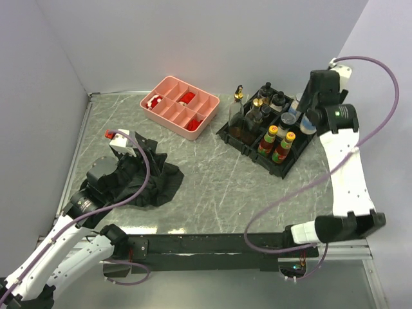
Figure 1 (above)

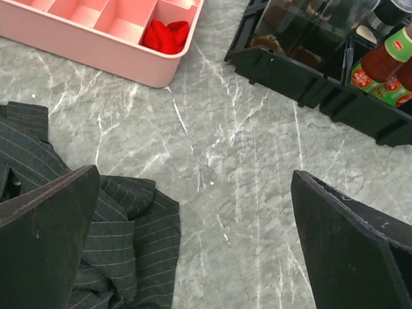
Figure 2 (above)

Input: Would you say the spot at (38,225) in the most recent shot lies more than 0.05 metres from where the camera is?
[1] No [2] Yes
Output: 2
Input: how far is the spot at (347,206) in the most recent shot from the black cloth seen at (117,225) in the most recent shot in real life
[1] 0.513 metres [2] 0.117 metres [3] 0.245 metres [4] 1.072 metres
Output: 3
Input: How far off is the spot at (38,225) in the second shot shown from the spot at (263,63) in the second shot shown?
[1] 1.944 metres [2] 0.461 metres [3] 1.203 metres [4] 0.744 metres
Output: 2
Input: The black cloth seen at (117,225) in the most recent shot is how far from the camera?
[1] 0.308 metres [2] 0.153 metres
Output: 1
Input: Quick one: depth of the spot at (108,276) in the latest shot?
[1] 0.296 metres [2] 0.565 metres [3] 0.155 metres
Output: 1
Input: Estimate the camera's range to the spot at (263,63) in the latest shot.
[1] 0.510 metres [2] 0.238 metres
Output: 1
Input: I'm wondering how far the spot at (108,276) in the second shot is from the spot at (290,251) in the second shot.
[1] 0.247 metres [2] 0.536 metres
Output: 1
